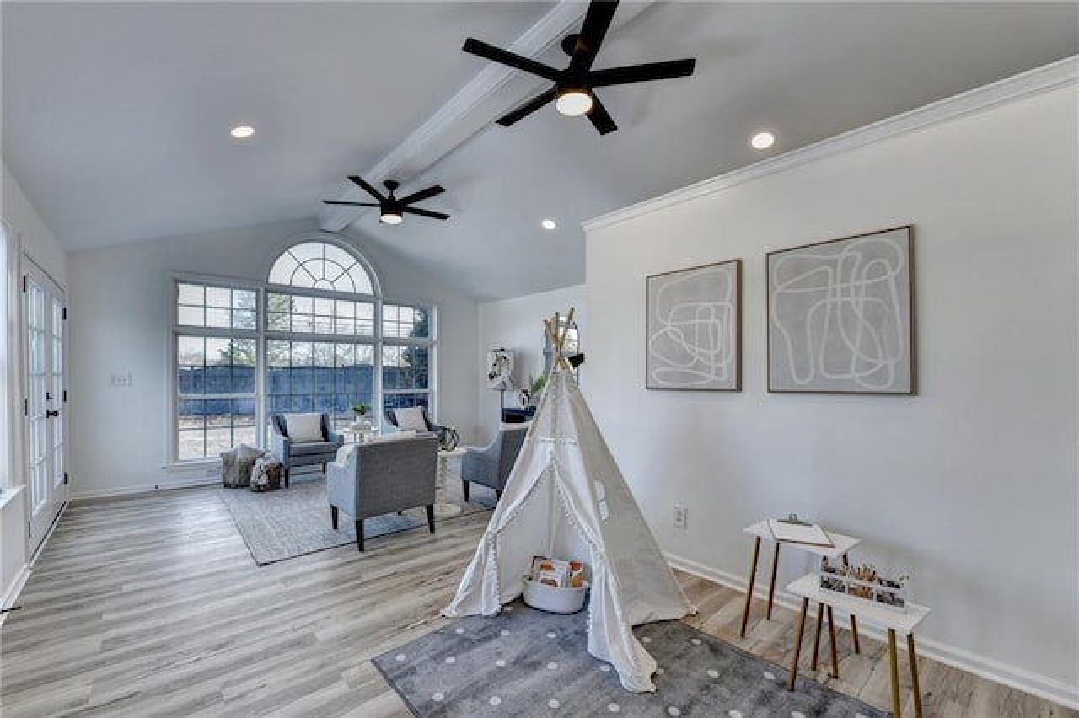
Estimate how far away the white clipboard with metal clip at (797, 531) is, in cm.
249.4
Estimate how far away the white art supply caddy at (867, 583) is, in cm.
207.8
